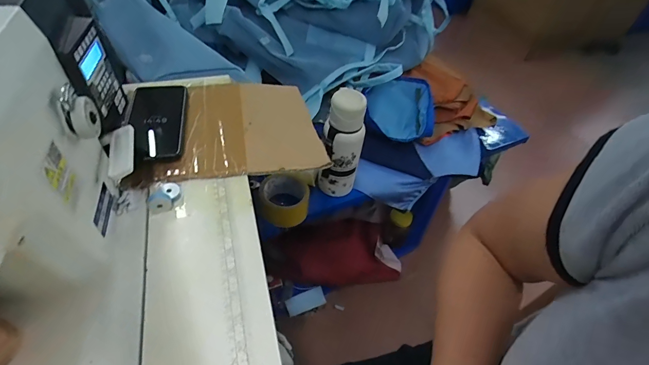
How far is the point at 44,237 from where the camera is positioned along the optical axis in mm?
288

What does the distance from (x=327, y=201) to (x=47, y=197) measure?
53.2 centimetres

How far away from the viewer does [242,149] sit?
0.487 m

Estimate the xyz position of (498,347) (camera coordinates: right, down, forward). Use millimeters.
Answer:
(162, 154, 326)

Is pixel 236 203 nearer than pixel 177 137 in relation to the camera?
Yes

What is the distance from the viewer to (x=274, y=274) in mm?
1104

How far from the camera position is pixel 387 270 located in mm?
1162

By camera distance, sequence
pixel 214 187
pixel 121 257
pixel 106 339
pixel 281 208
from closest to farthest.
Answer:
1. pixel 106 339
2. pixel 121 257
3. pixel 214 187
4. pixel 281 208

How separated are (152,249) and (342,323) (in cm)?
83.7

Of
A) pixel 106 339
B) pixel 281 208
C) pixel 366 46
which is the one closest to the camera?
pixel 106 339

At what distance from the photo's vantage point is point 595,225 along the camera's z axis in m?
0.223

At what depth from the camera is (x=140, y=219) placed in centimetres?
42.3

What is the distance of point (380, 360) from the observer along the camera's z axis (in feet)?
1.717

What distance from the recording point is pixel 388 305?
1142mm

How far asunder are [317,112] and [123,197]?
558 mm

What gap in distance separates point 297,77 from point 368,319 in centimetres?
76.5

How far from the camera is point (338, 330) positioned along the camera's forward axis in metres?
1.099

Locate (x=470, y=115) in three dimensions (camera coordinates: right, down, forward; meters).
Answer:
(0.391, -0.178, 0.935)

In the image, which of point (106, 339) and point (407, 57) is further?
point (407, 57)

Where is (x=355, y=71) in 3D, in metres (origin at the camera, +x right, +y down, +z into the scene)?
(0.083, -0.295, 0.932)

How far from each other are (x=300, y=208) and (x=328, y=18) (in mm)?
544

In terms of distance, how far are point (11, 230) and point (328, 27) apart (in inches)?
33.45
